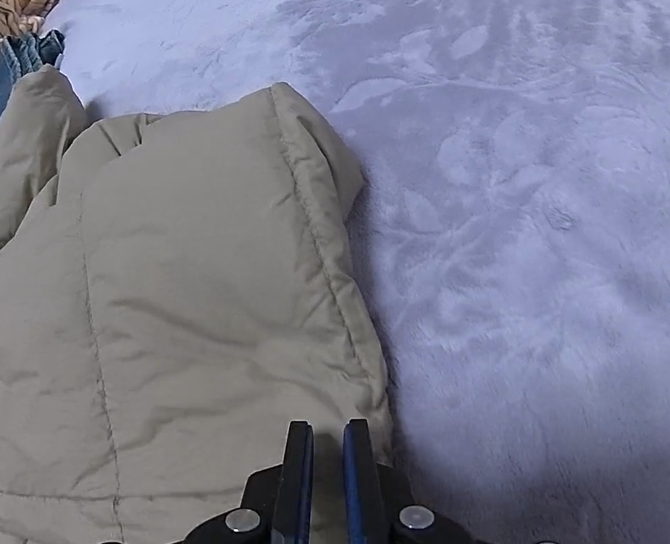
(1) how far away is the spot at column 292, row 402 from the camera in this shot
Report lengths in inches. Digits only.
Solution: 5.2
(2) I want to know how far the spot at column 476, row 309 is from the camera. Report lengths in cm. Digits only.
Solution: 15.4
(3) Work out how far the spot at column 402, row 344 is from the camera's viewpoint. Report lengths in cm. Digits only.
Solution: 15.8
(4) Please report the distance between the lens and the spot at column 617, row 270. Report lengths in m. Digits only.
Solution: 0.139
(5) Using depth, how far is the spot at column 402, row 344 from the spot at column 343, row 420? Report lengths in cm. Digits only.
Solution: 4.3
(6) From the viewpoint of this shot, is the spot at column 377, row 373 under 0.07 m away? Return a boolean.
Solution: false
